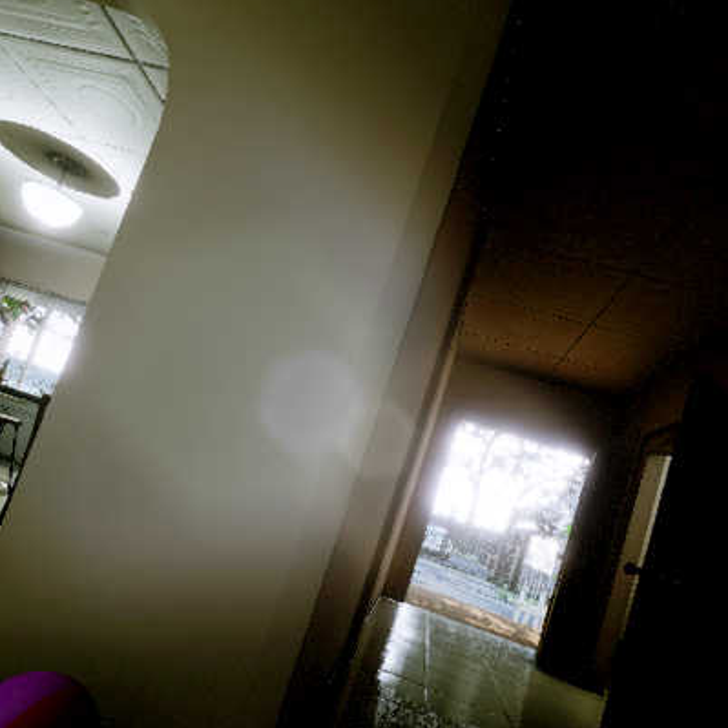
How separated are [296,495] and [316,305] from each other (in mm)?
576

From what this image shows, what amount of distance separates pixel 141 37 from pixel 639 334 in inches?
153

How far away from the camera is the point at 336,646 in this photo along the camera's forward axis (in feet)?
8.69

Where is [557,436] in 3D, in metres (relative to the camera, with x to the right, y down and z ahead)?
(2.11, 0.82, 6.38)

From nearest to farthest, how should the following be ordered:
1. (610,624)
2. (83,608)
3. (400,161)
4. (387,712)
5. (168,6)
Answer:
(83,608) < (400,161) < (168,6) < (387,712) < (610,624)

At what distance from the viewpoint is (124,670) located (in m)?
1.57

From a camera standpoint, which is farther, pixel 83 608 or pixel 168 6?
pixel 168 6

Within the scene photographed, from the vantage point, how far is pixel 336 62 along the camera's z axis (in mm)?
2015

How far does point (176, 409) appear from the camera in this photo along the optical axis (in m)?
1.76

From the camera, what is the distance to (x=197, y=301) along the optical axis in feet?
6.06

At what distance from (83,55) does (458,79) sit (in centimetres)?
258

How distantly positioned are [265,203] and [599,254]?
253cm

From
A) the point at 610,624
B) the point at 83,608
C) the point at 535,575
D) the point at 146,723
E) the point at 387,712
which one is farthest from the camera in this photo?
the point at 535,575

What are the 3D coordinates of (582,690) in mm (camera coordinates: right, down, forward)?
(1821, 2724, 4646)

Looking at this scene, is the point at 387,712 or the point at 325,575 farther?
the point at 387,712

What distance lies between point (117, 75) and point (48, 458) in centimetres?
270

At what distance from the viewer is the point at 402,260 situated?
181 centimetres

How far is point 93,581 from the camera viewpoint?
5.41 feet

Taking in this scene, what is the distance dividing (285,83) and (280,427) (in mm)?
1145

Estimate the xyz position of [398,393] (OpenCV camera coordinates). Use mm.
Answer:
(123, 113, 2088)

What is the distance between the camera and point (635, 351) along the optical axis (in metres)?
4.97

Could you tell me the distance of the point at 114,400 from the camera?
70.5 inches

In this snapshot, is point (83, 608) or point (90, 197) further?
point (90, 197)
